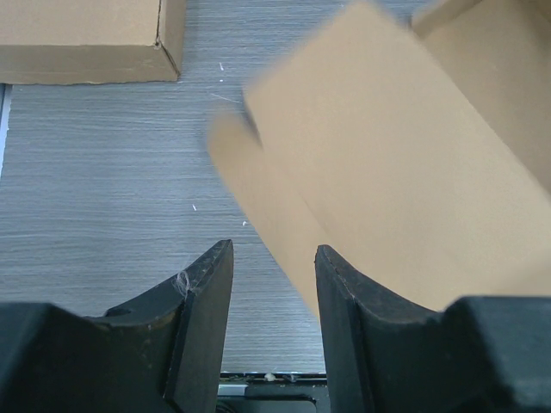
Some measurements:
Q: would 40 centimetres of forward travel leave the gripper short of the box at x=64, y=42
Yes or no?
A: No.
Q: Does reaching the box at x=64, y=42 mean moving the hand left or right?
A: left
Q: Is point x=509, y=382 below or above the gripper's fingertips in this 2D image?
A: Below.
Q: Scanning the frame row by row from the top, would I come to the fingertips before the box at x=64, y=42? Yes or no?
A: No.
